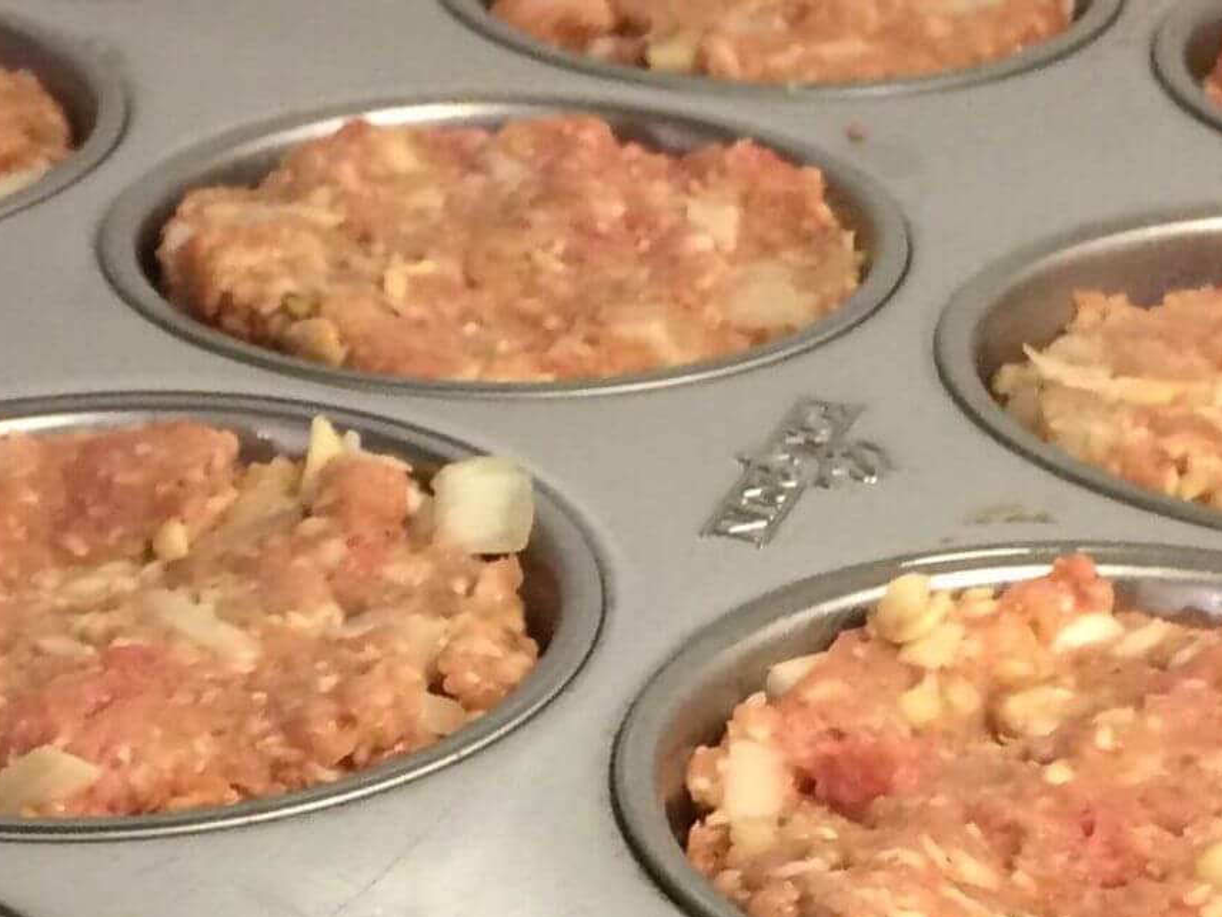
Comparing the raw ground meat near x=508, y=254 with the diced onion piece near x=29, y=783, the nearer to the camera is the diced onion piece.
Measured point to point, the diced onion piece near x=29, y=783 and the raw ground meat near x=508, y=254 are 9.2 centimetres apart.
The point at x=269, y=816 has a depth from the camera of 29.3 centimetres.
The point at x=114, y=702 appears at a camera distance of 30.4 centimetres.
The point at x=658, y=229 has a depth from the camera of 37.0 centimetres.
